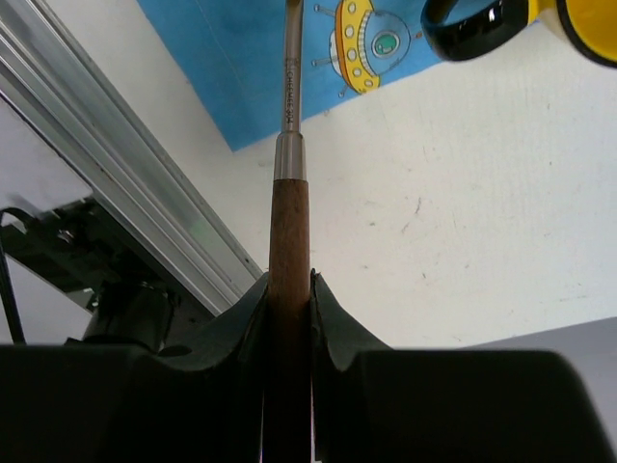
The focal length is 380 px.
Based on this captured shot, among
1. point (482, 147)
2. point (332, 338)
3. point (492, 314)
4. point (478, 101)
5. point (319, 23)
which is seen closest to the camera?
point (332, 338)

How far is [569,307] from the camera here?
37.7 centimetres

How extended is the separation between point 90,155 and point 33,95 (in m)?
0.045

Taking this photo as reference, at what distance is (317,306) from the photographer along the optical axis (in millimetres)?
106

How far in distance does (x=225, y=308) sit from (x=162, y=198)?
0.475ft

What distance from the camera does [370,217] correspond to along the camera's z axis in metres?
0.289

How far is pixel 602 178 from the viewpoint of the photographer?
26.3 cm

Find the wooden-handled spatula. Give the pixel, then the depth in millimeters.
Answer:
[288,221], 110 millimeters

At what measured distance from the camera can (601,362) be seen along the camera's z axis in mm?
418

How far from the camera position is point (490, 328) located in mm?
406

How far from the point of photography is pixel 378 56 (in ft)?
0.660

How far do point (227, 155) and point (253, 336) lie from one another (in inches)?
7.29

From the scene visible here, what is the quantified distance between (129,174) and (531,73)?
26.0cm

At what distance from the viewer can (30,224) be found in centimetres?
28.4

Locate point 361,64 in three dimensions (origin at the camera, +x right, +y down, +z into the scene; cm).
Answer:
(2.8, -9.4, 20.4)

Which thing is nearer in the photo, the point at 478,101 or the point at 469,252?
the point at 478,101

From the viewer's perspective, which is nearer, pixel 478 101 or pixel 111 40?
pixel 111 40

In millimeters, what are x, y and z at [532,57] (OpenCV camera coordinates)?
(122, -98, 204)
